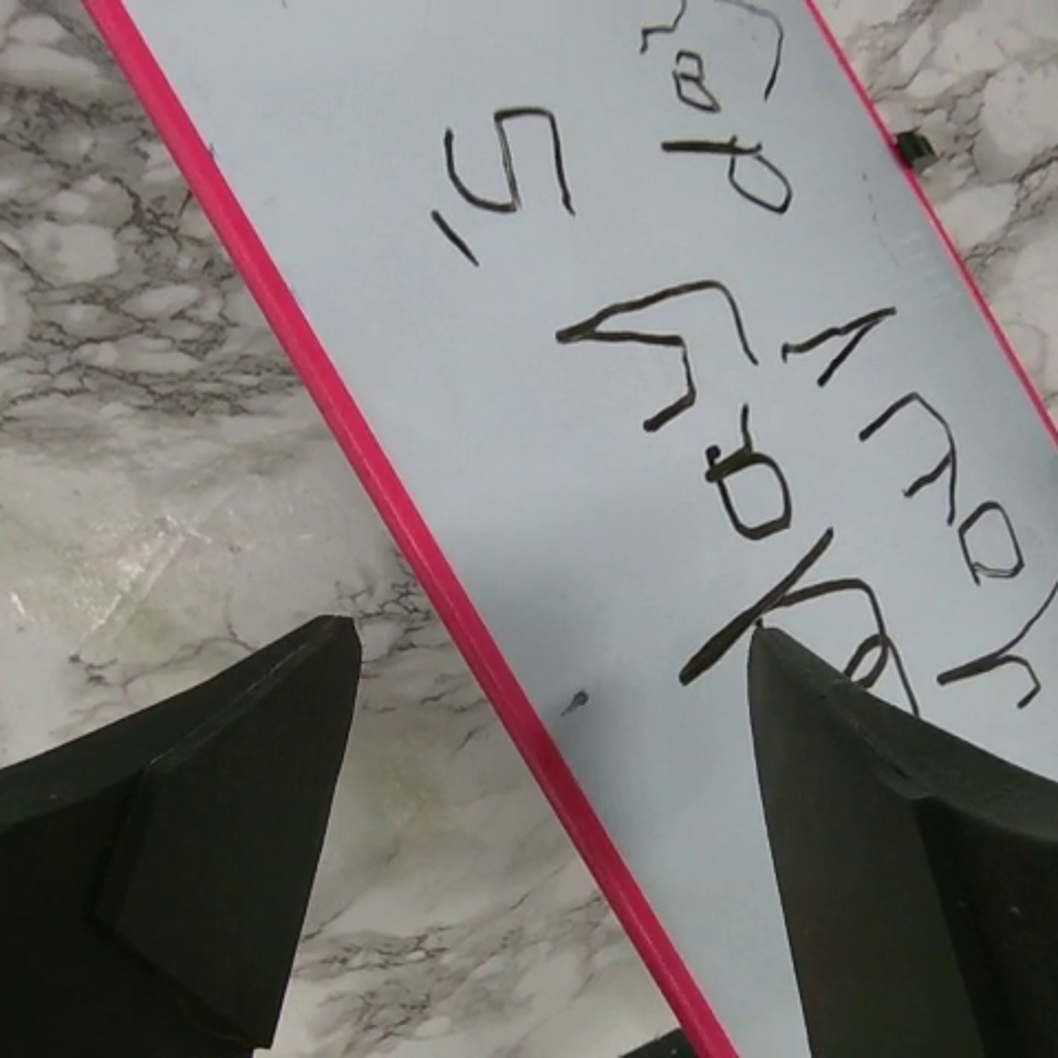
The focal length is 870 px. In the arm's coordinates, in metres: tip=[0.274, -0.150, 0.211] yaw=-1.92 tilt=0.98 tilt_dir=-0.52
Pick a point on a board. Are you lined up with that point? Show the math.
Board: at (664, 375)
Spot straight below the gripper: (518, 644)
Gap right in the image ≈ 0.044 m
Gap up in the image ≈ 0.068 m
Image right, in the arm's axes = (cos(yaw), sin(yaw)) = (cos(-1.92), sin(-1.92)) = (-0.342, -0.940)
Image up, in the arm's axes = (-sin(yaw), cos(yaw)) = (0.940, -0.342)
Move = gap right × image right + gap up × image up = 0.044 × (-0.342, -0.940) + 0.068 × (0.940, -0.342) = (0.049, -0.065) m
New position = tip + move = (0.274, -0.150) + (0.049, -0.065) = (0.323, -0.215) m
Distance to move = √(0.049² + (-0.065)²) = 0.081 m
Lined up (within 0.02 m)? 0.081 ≥ 0.02, so no
